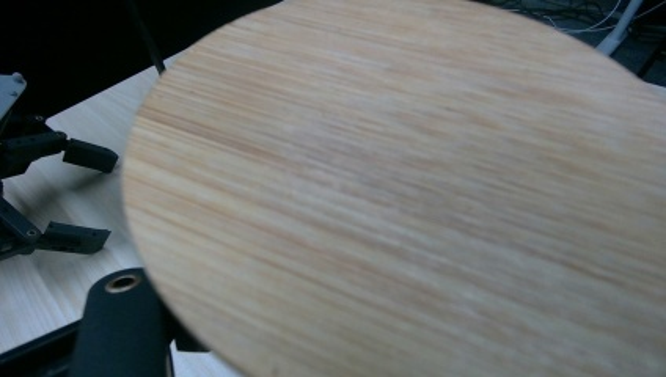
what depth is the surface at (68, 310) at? about 0.244 meters
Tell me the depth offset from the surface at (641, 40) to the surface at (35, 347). about -1.342 meters
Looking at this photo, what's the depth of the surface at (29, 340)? about 0.234 meters
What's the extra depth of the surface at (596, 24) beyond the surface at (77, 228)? about 1.411 meters
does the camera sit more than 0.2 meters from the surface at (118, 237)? yes
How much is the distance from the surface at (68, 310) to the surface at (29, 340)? about 0.027 meters
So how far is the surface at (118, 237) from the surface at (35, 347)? about 0.090 meters
